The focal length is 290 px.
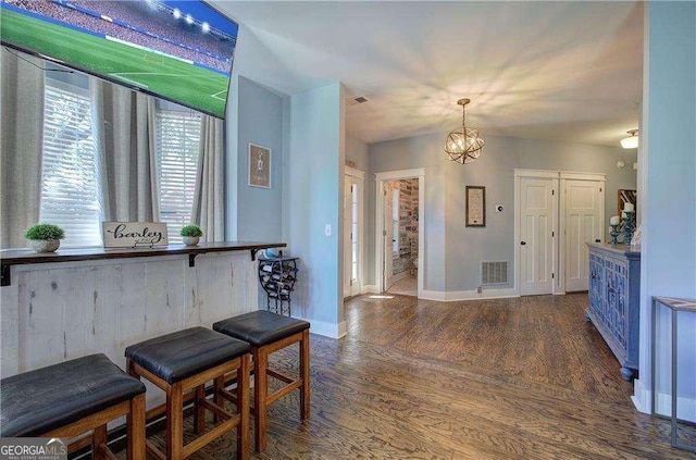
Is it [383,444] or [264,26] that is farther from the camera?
[264,26]

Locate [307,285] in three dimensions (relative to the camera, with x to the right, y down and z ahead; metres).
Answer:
(-0.47, 0.63, 3.33)

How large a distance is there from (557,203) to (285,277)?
4.87 meters

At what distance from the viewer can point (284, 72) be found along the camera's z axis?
2930 millimetres

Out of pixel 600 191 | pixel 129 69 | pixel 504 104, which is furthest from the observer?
pixel 600 191

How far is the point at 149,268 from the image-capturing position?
1.61 metres

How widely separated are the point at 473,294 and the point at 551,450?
3421 mm

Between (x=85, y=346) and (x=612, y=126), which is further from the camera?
(x=612, y=126)

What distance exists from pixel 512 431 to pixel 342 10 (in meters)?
2.89

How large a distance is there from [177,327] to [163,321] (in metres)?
0.10

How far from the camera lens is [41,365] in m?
1.24

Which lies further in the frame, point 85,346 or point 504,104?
point 504,104

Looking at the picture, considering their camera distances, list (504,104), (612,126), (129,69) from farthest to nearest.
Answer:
(612,126) → (504,104) → (129,69)

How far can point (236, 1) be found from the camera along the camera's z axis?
77.9 inches

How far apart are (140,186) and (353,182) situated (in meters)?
3.22

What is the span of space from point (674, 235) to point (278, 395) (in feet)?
8.39

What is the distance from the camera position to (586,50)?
246 cm

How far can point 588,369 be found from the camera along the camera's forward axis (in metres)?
2.42

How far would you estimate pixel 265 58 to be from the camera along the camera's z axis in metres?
2.69

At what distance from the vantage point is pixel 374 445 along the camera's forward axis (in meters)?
1.56

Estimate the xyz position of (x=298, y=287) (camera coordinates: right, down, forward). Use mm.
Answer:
(-576, 670, 3387)

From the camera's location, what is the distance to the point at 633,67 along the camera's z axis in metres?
2.74

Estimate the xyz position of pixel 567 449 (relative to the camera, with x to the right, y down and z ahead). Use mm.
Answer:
(1157, 1160, 1538)
